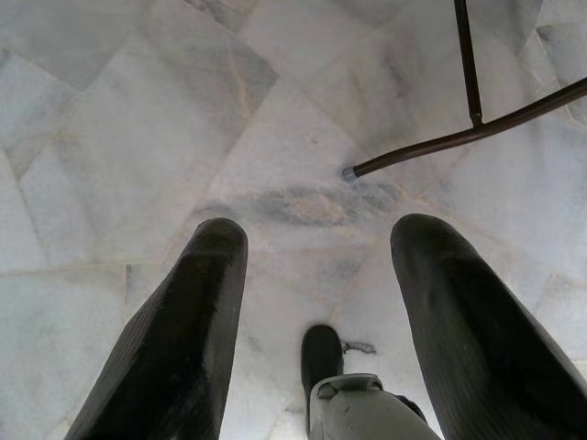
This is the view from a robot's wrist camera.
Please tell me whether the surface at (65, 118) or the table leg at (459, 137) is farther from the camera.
In terms of distance to the camera, between the surface at (65, 118) and the table leg at (459, 137) the larger belongs to the surface at (65, 118).
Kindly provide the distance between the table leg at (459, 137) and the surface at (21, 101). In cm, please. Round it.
In the real scene, the table leg at (459, 137) and the surface at (21, 101) are separated by 80 centimetres, point to point.
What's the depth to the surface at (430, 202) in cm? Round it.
Along the camera's viewing axis, the surface at (430, 202) is 66 centimetres out.
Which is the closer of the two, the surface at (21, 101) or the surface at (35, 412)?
Comparing the surface at (21, 101) and the surface at (35, 412), the smaller distance from the camera belongs to the surface at (35, 412).
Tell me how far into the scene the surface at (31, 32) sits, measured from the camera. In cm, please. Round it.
Seen from the camera, the surface at (31, 32) lies at a depth of 76 centimetres.
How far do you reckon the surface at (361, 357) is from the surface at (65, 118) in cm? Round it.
Measured in 3D, the distance from the surface at (361, 357) to the surface at (65, 118) is 70 centimetres.
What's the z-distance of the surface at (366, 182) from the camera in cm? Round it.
The photo places the surface at (366, 182) at a depth of 67 centimetres.
